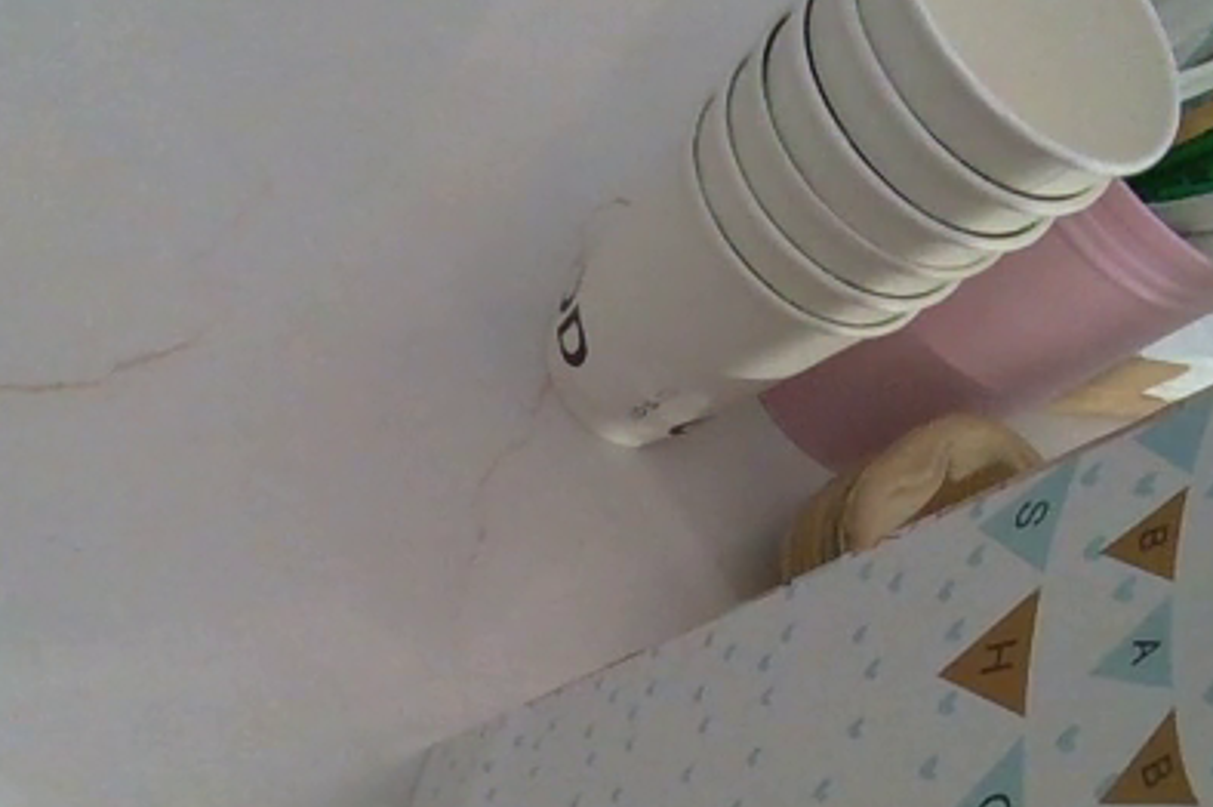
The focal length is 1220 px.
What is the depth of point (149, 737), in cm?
32.1
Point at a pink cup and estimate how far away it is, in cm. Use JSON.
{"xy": [1109, 281], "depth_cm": 35.6}
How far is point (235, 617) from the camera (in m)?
0.34
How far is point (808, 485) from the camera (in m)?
0.46
